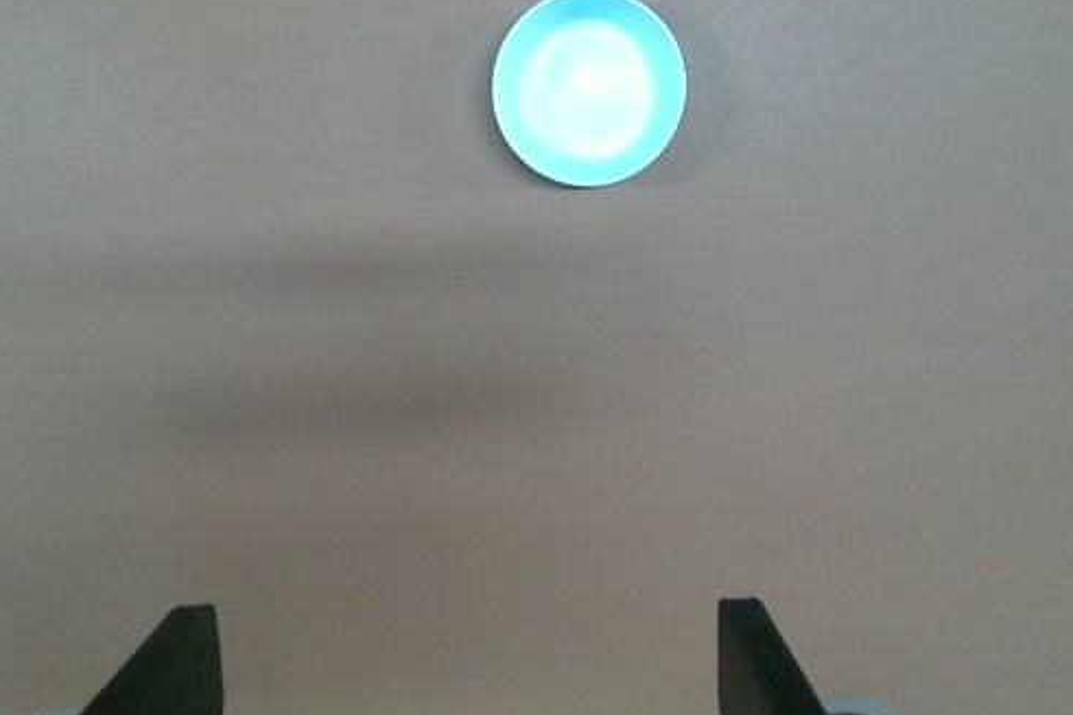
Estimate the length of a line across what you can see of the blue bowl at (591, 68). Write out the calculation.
Physical size ≈ 12.4 cm
Opposite edges: (492, 87), (685, 87)
Size in the image = 685 − 492 = 193 px
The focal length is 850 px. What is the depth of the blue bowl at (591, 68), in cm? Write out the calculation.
Distance = focal length × physical size / size in the image = 850 × 12.4 / 193 = 54.6 cm
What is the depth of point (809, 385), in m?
0.60
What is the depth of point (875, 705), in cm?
63.8
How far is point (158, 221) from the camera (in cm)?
59.8
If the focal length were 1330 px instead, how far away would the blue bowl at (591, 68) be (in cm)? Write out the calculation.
Distance = focal length × physical size / size in the image = 1330 × 12.4 / 193 = 85.5 cm
